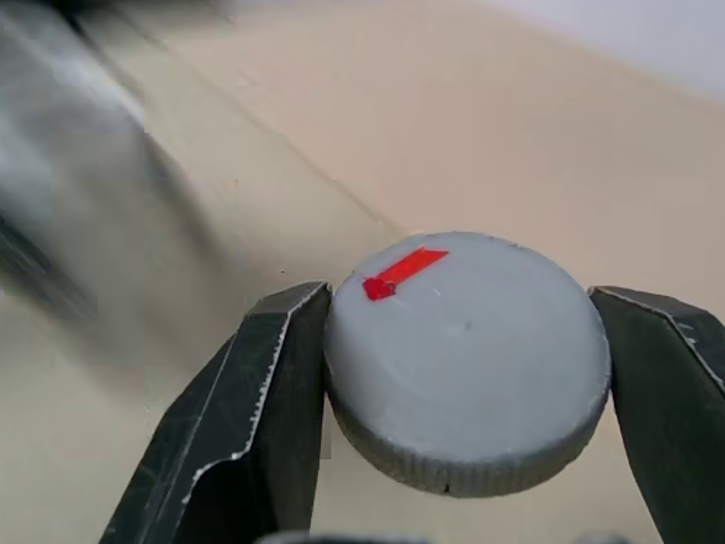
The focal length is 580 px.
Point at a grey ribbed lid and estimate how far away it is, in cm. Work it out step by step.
Position in the image: (468, 347)
Edge pixels: (328, 364), (609, 364)
Apparent size = 609 - 328 = 281 px
Physical size: about 4.3 cm
Distance = focal length * physical size / apparent size = 580 * 4.3 / 281 = 8.9 cm
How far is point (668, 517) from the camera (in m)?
0.073
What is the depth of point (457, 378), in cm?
8.3
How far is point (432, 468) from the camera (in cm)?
7.6
